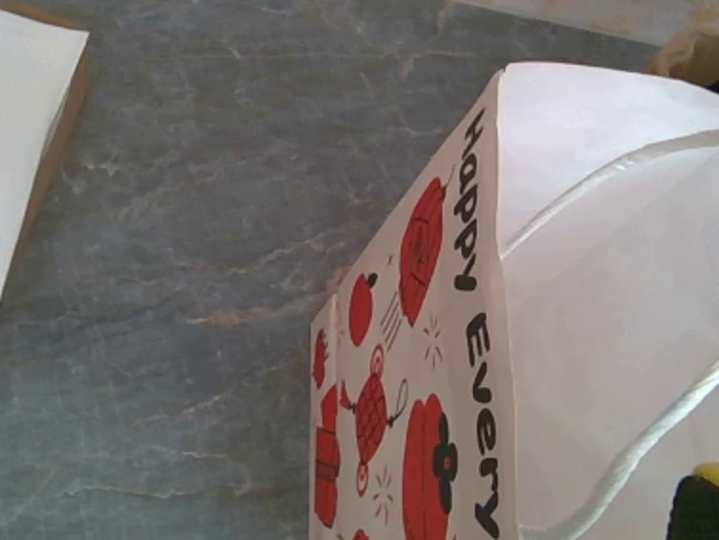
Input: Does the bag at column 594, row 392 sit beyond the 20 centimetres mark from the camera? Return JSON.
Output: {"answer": true}
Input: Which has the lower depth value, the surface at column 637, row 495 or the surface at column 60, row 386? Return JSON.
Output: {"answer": "surface at column 637, row 495"}
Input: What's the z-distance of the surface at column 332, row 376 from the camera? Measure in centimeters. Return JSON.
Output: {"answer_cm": 40.8}
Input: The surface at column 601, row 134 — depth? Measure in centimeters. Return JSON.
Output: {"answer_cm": 28.1}
